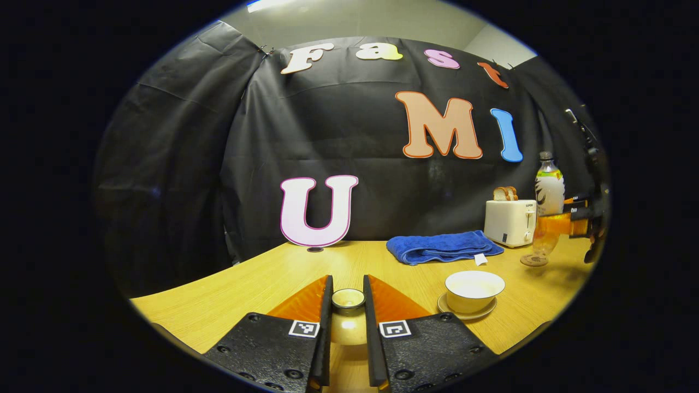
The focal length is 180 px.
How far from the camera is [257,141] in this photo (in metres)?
0.776

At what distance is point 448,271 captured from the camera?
1.241 ft

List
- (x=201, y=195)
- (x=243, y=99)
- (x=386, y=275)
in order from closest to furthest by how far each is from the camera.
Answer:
(x=386, y=275)
(x=201, y=195)
(x=243, y=99)

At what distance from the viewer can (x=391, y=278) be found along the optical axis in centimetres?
37.8

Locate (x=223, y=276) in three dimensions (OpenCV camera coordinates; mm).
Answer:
(-289, 201, 280)

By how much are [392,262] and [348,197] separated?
0.371 metres

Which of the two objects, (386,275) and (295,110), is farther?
(295,110)

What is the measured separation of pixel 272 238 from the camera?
2.525 feet

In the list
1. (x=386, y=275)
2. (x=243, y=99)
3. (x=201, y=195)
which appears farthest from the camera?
(x=243, y=99)

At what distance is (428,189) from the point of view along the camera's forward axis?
2.352ft

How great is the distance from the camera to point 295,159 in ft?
2.582

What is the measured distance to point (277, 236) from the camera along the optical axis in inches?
30.39

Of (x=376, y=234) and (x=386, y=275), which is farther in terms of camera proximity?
(x=376, y=234)

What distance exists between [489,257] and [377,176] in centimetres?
58.3

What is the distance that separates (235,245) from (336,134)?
0.823 meters

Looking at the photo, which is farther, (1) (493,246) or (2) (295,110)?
(2) (295,110)

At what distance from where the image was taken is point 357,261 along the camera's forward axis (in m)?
0.505

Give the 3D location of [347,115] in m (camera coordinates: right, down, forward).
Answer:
(-0.018, -0.450, 0.752)

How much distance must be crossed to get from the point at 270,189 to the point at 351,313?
31.51 inches

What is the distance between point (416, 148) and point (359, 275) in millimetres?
611

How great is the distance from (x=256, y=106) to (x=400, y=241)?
1067mm

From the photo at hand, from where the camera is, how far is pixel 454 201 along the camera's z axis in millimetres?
706

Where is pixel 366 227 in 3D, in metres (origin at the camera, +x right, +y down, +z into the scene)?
(0.070, 0.146, 0.758)
